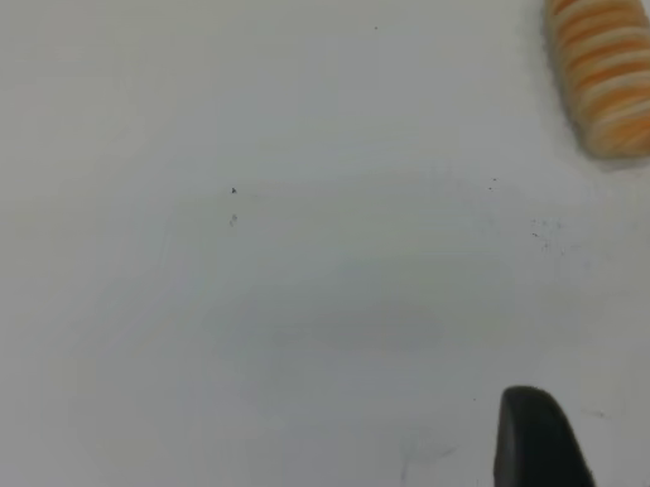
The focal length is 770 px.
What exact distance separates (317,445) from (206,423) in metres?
0.07

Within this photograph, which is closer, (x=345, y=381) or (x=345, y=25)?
(x=345, y=381)

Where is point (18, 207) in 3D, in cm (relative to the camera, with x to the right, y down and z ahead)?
(-20.0, -2.3, 51.7)

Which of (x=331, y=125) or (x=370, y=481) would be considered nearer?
(x=370, y=481)

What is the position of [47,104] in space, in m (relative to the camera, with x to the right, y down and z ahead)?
(-0.194, -0.098, 0.555)

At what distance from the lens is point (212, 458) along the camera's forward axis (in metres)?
0.43

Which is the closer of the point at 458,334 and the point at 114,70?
the point at 458,334

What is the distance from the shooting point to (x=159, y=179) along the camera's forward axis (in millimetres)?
518

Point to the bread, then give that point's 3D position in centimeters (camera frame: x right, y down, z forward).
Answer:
(614, 63), at (17.7, -11.0, 47.6)

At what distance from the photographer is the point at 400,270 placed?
474 mm

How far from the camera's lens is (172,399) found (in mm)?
448

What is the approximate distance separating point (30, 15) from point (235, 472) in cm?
38.2

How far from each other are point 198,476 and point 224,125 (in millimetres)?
236

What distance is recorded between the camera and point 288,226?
19.47 inches

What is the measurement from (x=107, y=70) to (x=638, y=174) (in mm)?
370

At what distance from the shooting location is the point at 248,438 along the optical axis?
43.3 centimetres

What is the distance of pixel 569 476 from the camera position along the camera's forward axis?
3.71 inches

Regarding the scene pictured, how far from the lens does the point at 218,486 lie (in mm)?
423
